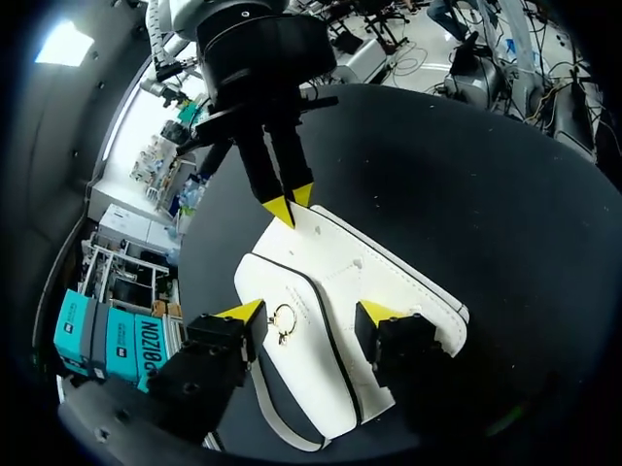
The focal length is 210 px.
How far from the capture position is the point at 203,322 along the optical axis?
0.07m

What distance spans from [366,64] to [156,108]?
13.636ft

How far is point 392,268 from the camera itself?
0.10 meters

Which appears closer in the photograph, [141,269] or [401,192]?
[401,192]

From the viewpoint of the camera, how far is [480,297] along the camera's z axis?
10.2cm

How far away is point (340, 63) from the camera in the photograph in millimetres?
1253

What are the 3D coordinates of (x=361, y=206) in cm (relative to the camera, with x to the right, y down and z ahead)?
(5.0, -2.5, 19.9)

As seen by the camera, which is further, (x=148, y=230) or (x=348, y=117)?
(x=148, y=230)

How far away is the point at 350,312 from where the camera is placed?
119mm

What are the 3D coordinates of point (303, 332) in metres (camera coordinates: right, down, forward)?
(-0.005, 0.070, 0.131)

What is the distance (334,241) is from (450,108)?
192 millimetres

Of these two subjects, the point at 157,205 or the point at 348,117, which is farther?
the point at 157,205

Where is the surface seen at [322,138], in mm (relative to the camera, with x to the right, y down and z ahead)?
(17, -136, 278)

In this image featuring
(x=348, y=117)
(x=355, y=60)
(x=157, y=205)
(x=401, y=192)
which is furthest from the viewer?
(x=157, y=205)

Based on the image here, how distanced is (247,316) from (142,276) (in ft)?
12.32

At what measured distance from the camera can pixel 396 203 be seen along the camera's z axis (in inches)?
6.83

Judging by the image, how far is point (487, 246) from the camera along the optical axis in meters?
0.11

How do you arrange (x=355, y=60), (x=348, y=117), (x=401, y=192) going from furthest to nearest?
(x=355, y=60)
(x=348, y=117)
(x=401, y=192)

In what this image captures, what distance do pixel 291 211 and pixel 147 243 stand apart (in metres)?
4.06

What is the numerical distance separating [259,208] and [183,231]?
4031mm

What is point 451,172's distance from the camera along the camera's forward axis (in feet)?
0.47

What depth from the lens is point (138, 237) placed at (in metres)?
2.83

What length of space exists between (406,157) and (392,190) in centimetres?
3.9
